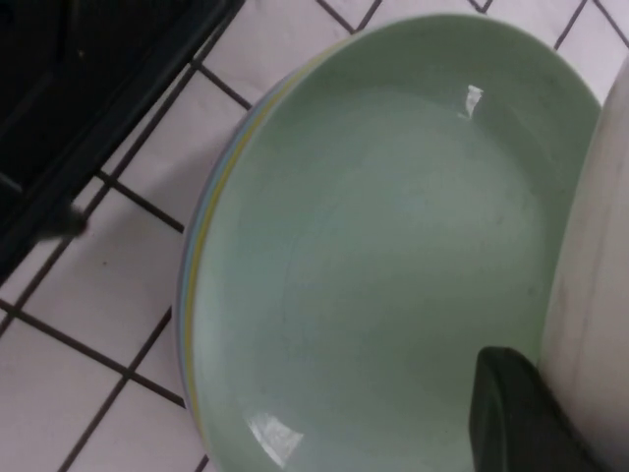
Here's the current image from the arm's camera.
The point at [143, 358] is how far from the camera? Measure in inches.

7.9

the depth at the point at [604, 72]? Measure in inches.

11.7

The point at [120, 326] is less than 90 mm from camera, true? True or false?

false

